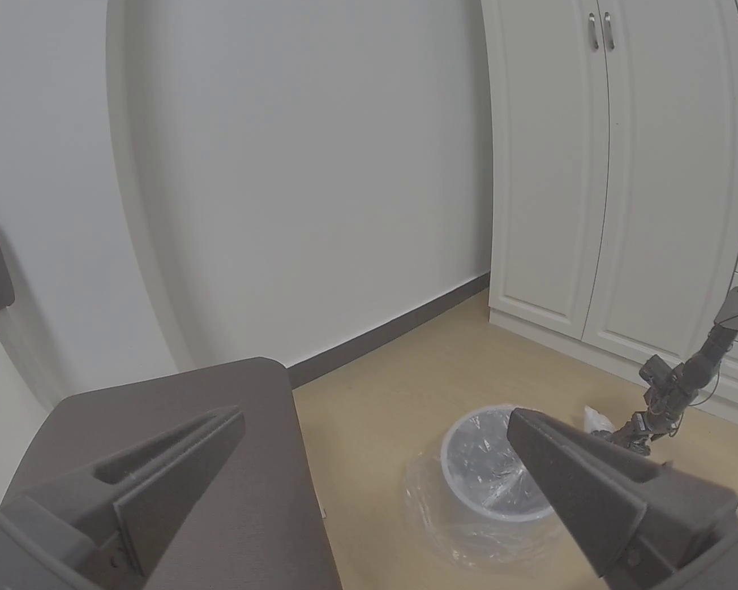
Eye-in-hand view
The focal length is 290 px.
Question: How far away does pixel x=561, y=241 sit from the point where this was shot, in centimeters? A rough figure will do. Spell it out.
Answer: eighty-three centimetres

Question: So how far away from us is pixel x=309, y=185 in this picture, in centimeters? A rough figure will do. Spell it out.
Answer: seventy-eight centimetres

Question: Which is the closer of the two, pixel x=592, y=347 or pixel x=511, y=500?
Answer: pixel x=511, y=500

Question: Is the separation between pixel x=523, y=133 and the camera under 40 centimetres?
Answer: no

